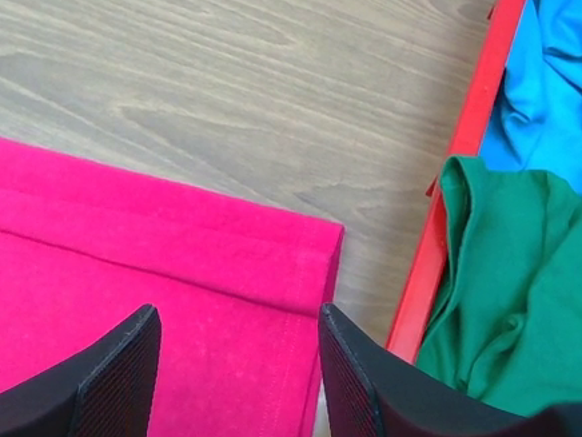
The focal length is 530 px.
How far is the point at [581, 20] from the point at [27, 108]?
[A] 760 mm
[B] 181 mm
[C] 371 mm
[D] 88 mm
C
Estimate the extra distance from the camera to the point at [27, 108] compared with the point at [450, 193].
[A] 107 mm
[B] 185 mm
A
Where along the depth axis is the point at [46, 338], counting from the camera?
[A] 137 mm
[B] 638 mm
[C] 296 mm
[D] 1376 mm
C
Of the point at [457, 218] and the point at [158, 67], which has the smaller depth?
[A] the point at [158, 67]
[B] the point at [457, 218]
B
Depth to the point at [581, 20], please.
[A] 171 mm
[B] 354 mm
B
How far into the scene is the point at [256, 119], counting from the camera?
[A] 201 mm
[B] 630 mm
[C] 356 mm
C
